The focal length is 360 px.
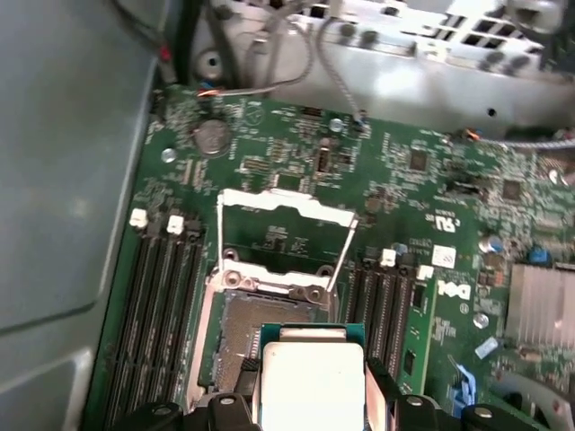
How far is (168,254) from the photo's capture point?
0.663ft

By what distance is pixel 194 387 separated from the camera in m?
0.195

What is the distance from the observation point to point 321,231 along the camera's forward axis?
207 mm

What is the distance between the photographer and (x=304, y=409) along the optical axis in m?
0.144

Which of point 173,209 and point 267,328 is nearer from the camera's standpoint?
point 267,328

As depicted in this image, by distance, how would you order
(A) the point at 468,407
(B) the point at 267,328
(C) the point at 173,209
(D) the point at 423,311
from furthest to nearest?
(C) the point at 173,209, (D) the point at 423,311, (B) the point at 267,328, (A) the point at 468,407

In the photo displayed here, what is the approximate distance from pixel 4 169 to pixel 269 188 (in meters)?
0.125

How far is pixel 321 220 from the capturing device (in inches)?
8.18

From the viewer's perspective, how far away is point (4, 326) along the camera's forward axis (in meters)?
0.129

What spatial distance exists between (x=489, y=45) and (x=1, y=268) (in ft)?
0.918

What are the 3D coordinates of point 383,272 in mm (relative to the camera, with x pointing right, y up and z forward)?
(53, -29, 198)

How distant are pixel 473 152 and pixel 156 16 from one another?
8.03 inches

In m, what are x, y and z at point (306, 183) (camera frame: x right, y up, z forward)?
(0.011, 0.021, 0.210)

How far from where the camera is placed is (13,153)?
0.389 ft

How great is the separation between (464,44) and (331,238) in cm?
15.3

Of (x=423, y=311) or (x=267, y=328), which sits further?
(x=423, y=311)

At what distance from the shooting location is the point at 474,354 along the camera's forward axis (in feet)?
0.662

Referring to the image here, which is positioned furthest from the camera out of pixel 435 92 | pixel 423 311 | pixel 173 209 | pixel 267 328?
pixel 435 92

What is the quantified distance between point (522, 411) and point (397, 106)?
0.179 metres

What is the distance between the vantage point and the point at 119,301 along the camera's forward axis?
0.200 m

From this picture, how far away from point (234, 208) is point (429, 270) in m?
0.113

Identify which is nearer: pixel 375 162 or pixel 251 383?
pixel 251 383

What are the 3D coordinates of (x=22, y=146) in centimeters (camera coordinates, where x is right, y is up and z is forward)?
(-9.2, 2.5, 12.2)
